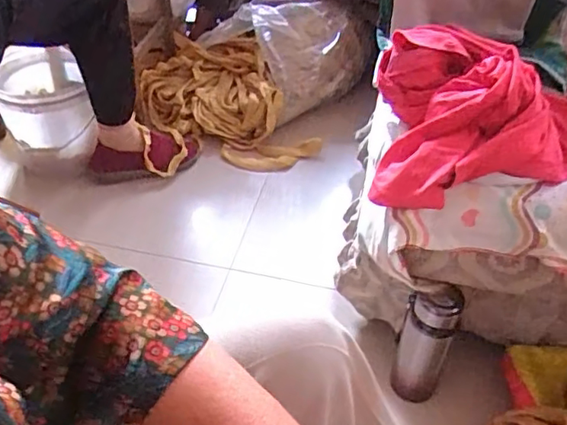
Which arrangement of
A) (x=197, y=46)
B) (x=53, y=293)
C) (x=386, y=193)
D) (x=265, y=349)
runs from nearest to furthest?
(x=53, y=293), (x=265, y=349), (x=386, y=193), (x=197, y=46)

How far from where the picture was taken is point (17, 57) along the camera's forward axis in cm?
125.5

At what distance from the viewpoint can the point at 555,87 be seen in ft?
2.62

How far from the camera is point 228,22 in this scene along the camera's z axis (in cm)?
156.7

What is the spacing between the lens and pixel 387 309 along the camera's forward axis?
94.2 centimetres

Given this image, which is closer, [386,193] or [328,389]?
[328,389]

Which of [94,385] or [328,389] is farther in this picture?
[328,389]

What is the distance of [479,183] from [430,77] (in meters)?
0.14

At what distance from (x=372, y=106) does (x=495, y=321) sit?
693 millimetres

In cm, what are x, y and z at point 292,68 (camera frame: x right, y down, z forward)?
(2.3, -37.3, 148.7)

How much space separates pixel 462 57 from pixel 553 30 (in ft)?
1.21

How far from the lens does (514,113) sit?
65.0 centimetres

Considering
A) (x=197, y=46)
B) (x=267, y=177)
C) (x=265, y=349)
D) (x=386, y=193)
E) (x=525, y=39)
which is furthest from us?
(x=197, y=46)

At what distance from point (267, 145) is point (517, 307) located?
0.71 meters

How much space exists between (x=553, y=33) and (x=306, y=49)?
0.66 metres

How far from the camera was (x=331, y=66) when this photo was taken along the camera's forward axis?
149.4cm

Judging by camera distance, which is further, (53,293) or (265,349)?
(265,349)

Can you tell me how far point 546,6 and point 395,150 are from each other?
321 millimetres

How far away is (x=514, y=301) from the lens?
87.5cm

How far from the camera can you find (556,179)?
0.67 meters

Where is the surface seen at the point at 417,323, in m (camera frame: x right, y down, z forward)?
(0.190, 0.157, 0.807)

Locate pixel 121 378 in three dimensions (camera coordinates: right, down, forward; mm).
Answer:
(-89, 91, 310)

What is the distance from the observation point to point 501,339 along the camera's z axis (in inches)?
37.45
